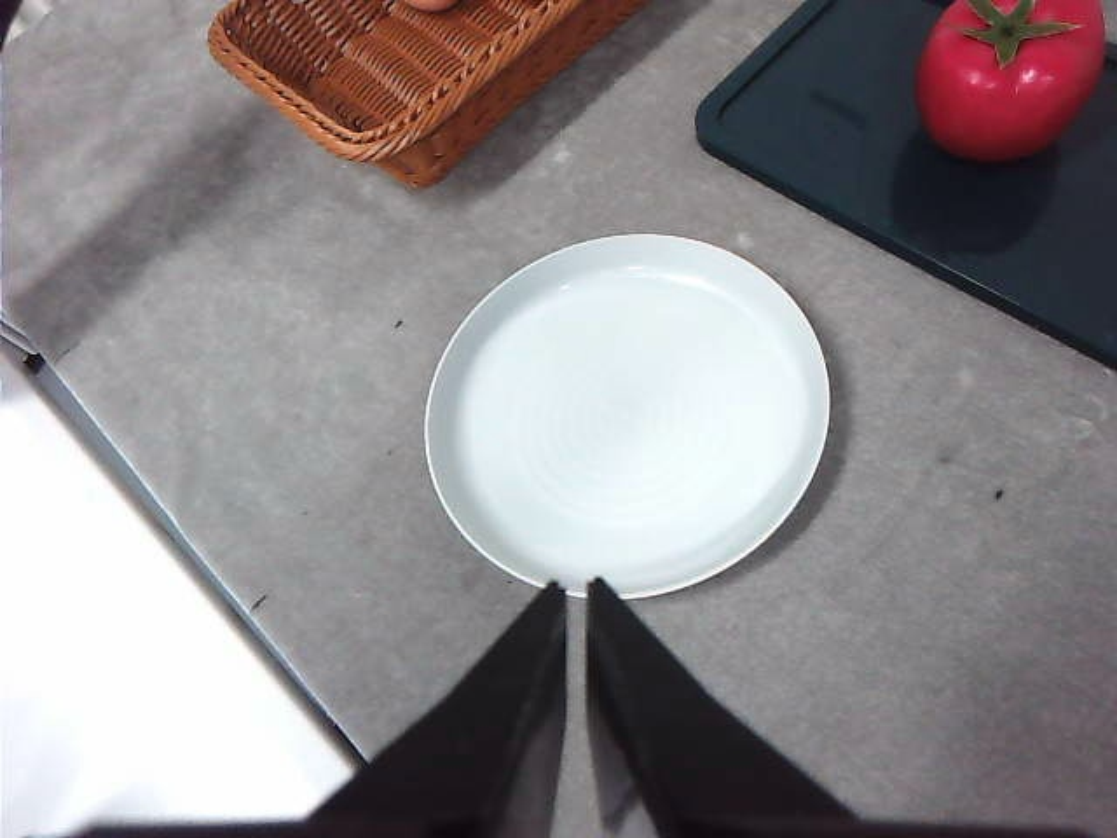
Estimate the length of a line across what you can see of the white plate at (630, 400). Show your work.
Physical size ≈ 18.4 cm
Edges: (426, 416), (828, 416)
Apparent size = 828 - 426 = 402 px
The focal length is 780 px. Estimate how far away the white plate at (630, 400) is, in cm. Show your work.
Distance from the camera = focal length × physical size / apparent size = 780 × 18.4 / 402 = 35.7 cm
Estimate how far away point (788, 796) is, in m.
0.07
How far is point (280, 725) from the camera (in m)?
0.34
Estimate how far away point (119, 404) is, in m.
0.44
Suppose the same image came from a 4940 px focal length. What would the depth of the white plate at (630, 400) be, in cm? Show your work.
Distance from the camera = focal length × physical size / apparent size = 4940 × 18.4 / 402 = 226.1 cm
